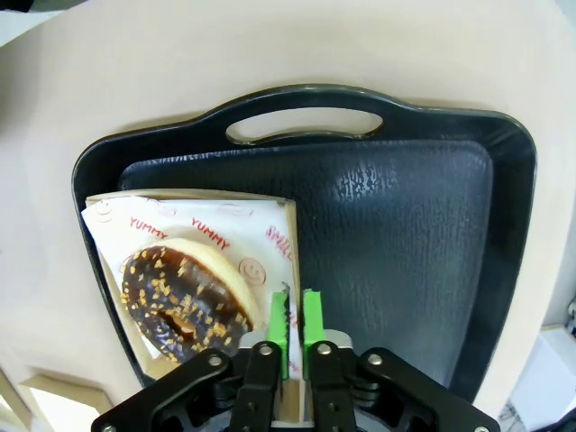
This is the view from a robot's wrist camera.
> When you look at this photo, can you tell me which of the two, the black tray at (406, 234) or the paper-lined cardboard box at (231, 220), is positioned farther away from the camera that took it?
black tray
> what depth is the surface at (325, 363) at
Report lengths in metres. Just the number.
0.090
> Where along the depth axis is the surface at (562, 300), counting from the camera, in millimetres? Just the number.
1259
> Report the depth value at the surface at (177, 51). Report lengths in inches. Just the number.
6.7
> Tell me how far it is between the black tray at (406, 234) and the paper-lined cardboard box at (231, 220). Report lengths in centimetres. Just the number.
11.6
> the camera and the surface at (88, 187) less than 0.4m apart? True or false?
True.
